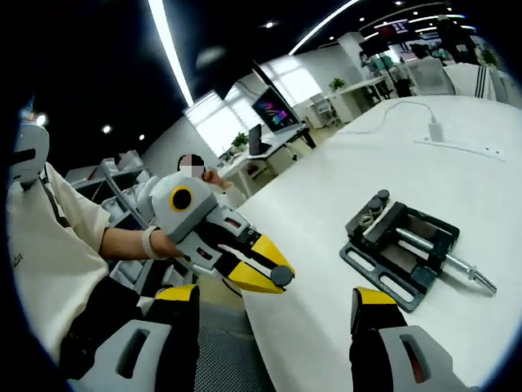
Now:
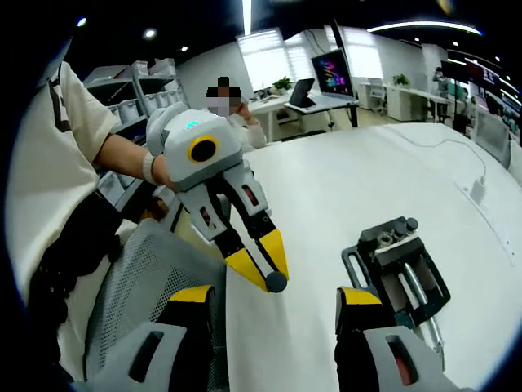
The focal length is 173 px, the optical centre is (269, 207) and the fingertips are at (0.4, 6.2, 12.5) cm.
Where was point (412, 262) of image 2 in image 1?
[404, 225]
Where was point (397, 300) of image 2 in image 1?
[406, 261]
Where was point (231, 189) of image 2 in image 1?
[216, 226]
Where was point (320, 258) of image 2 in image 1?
[326, 267]
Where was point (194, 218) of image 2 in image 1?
[194, 259]
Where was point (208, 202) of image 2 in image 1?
[201, 242]
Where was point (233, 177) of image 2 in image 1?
[215, 217]
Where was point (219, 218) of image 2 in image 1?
[214, 249]
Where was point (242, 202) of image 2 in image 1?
[228, 229]
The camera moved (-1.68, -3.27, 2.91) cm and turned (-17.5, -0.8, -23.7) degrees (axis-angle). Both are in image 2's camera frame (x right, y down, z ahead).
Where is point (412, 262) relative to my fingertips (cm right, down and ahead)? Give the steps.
Match in image 1: (404, 225)
Lens distortion: large, but it mostly cancels out here
With the camera's turn undone = (404, 225) rotated by (17.5, 0.8, 23.7) degrees = (396, 226)
Parallax in y = 226 - 262 = -36 px
Pixels from centre = 226 - 207 = 19 px
Depth = (focal length × move down - pixels from centre × move ahead) / parallax = (173 × (-3.27) - 19 × 2.91) / (-36) = (-565.71 - 55.29) / (-36) = -621 / (-36) = 17.2 cm
Right of the camera ≈ 19.9 cm
Down from the camera ≈ 7.7 cm
From the fingertips = (right, down, depth) - fingertips = (19.9, 7.7, 17.2) - (0.4, 6.2, 12.5) = (19.5, 1.5, 4.7) cm
If I closed now, would that point be between the fingertips? no
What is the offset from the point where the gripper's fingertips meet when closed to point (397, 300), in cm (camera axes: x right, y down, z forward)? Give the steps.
Match in image 1: (406, 261)
Lens distortion: too large to triangulate
Estimated depth ≈ 13.9 cm
Right of the camera ≈ 14.9 cm
Down from the camera ≈ 10.8 cm
From the fingertips = (right, down, depth) - fingertips = (14.9, 10.8, 13.9) - (0.4, 6.2, 12.5) = (14.5, 4.6, 1.4) cm
If I closed now, would that point be between the fingertips? no
